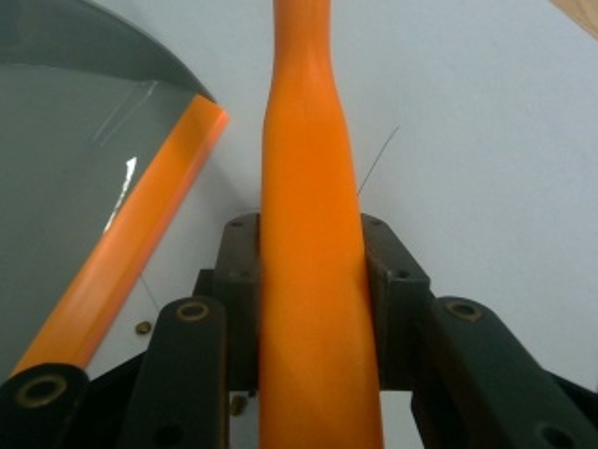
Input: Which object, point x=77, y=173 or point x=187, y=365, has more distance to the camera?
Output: Point x=77, y=173, by depth.
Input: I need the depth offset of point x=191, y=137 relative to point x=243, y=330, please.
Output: It's 8.8 cm farther away.
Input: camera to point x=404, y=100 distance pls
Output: It's 20.6 cm away.
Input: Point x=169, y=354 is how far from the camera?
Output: Point x=169, y=354 sits about 6.0 cm away.
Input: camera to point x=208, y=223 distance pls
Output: Maybe 15.4 cm.
